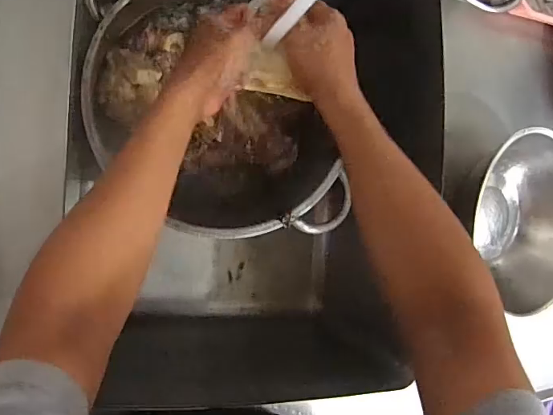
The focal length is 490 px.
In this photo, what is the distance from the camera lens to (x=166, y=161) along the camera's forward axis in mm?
397

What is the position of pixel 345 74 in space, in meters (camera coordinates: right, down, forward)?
(0.065, -0.118, 0.431)

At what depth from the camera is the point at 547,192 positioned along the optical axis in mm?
579

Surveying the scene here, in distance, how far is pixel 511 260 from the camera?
55.7cm

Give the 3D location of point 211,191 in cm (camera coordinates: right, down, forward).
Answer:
(-9.2, -2.3, 68.7)

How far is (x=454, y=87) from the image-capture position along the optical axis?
557 mm

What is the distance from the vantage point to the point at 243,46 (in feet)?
1.431

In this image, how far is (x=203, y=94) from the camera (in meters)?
0.424

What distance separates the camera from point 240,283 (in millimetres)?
795

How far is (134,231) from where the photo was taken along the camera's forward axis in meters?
0.368

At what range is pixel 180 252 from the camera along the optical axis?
0.769m
